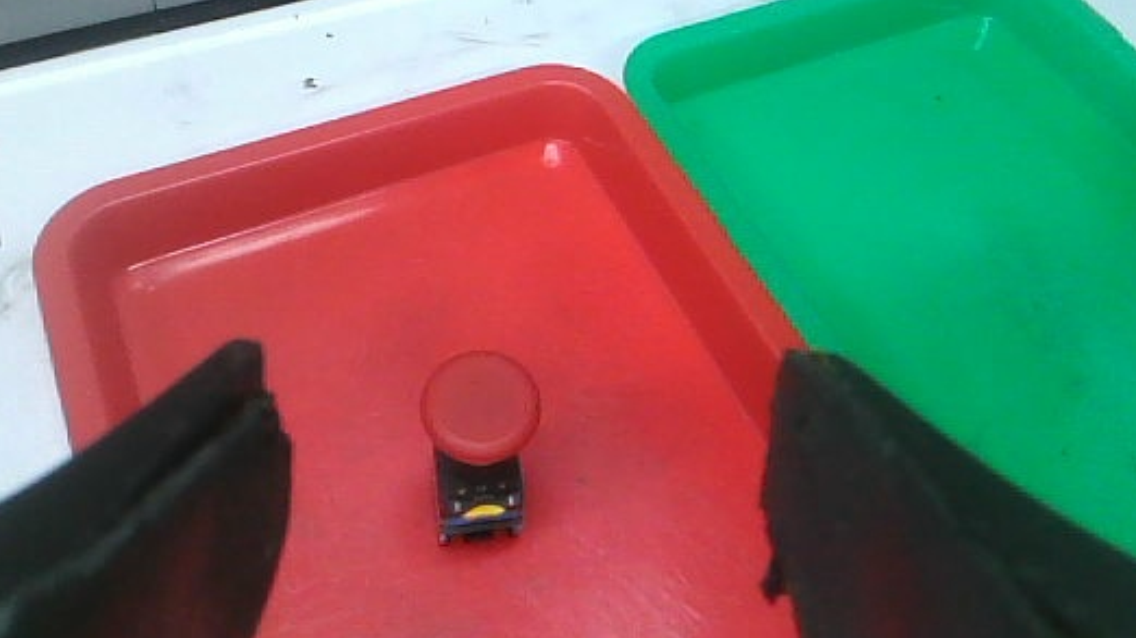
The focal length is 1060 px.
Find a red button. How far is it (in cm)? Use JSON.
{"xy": [479, 408], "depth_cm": 33.7}
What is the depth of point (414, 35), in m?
0.56
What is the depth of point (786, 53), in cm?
55.8
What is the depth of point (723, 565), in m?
0.39
